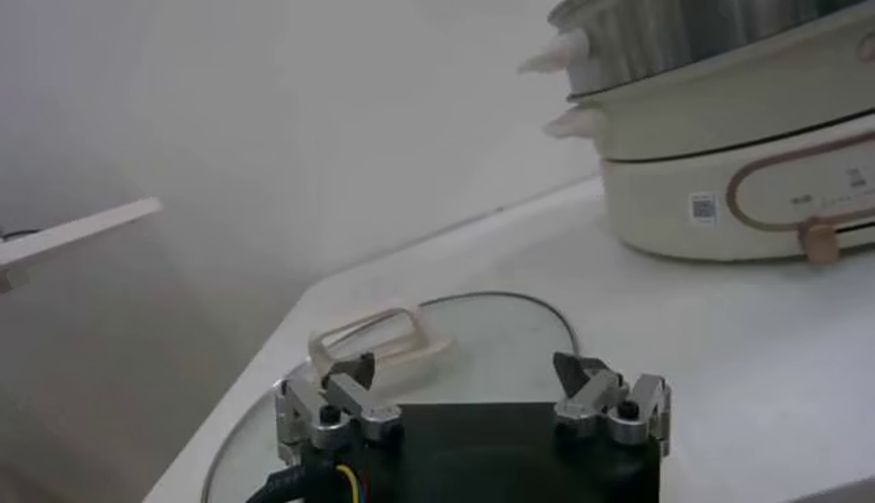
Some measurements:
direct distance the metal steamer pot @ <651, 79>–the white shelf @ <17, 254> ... 522 mm
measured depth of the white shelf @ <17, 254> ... 387 mm
